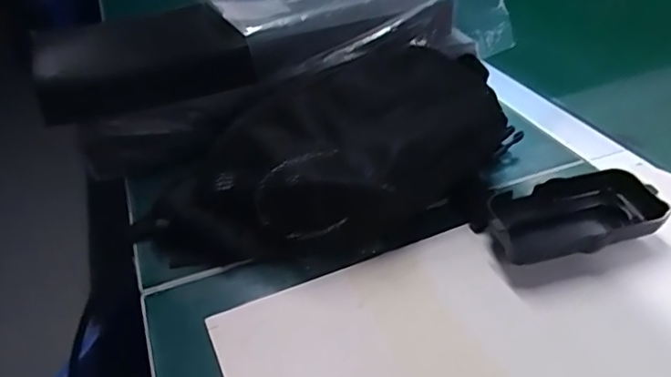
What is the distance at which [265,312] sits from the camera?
1.088 ft

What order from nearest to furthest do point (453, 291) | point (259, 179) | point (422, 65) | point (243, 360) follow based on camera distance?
point (243, 360) → point (453, 291) → point (259, 179) → point (422, 65)

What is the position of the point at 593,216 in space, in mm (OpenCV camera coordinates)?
(173, 19, 371)

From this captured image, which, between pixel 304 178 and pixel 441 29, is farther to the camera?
pixel 441 29

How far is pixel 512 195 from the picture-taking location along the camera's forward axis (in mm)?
366

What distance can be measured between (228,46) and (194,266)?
0.18 metres

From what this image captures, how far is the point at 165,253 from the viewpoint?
0.38 m

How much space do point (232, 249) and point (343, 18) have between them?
218 millimetres

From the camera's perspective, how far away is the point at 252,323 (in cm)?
32.5

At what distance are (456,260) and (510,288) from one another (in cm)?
3.8

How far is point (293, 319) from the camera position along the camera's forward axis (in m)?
0.32

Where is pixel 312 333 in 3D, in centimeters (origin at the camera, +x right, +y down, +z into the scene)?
(-1.3, 8.2, 31.2)

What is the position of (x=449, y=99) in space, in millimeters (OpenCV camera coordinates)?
(84, -65, 408)

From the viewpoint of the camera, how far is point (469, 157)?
398mm

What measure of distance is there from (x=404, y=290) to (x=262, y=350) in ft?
0.30

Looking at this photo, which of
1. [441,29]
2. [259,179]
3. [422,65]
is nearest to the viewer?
[259,179]

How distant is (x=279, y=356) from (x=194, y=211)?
13.4 cm

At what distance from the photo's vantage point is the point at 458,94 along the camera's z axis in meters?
0.41

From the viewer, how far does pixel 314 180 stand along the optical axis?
1.213 ft

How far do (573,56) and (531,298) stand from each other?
1.87 metres

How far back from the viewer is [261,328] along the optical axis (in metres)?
0.32

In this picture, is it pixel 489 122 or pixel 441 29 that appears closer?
pixel 489 122
